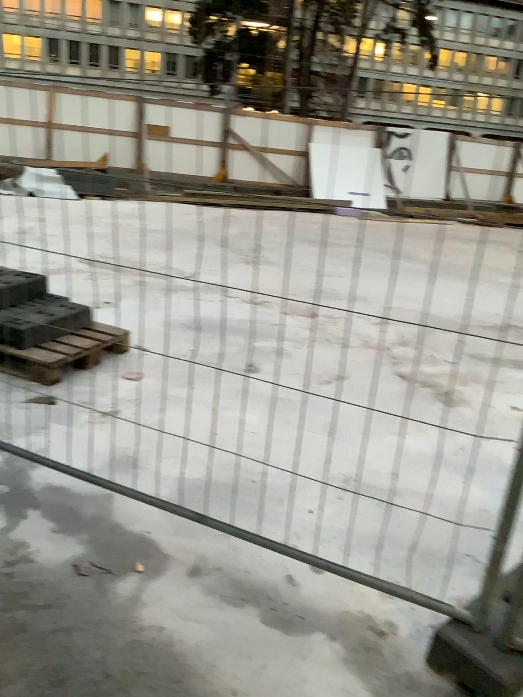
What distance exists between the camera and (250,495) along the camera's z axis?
2547mm

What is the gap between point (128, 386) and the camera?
353 cm

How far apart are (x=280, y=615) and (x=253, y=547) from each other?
320 mm

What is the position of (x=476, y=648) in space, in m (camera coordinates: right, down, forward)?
(0.64, 0.91, 1.70)

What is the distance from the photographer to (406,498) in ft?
8.68

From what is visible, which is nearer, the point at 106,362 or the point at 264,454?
the point at 264,454

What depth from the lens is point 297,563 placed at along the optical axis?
2143mm

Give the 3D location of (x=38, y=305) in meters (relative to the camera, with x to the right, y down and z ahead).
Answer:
(-1.55, -0.25, 4.02)

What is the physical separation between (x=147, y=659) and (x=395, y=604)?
86 centimetres

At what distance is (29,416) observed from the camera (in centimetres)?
307

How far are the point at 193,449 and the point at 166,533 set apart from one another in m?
0.67

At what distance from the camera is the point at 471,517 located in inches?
99.3

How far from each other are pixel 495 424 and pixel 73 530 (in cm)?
238

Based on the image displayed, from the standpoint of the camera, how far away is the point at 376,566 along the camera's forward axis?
7.15 feet

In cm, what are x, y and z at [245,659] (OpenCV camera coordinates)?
(-5, 96, 175)

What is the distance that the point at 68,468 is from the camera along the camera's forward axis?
8.25 feet

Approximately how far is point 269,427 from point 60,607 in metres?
1.51

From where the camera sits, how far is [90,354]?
3803 millimetres

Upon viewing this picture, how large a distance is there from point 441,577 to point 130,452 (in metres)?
1.49
